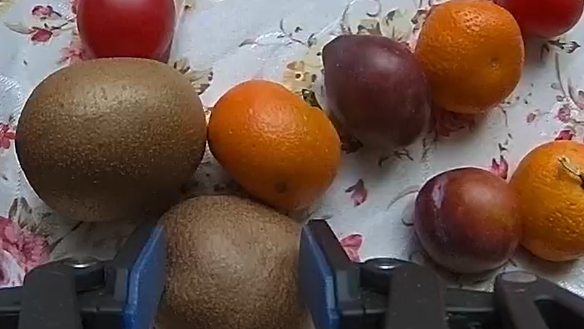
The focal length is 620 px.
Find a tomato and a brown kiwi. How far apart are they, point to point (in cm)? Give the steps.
Tomato: at (124, 8), depth ≈ 19.0 cm
Brown kiwi: at (110, 135), depth ≈ 16.2 cm
Difference in the image plane ≈ 3.8 cm
Depth difference = 19.0 − 16.2 = 2.8 cm
Straight-line distance = √(difference in the image plane² + depth difference²) = √(3.8² + 2.8²) = 4.7 cm
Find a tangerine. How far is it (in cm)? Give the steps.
Pixel: (280, 146)
Edges: (213, 106), (331, 181)
Apparent size = √((331 − 213)² + (181 − 106)²) = 140 px
Physical size ≈ 4.1 cm
Depth = focal length × physical size / apparent size = 620 × 4.1 / 140 = 18.2 cm
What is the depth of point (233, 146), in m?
0.175
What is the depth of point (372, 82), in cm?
18.7
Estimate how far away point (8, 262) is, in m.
0.192
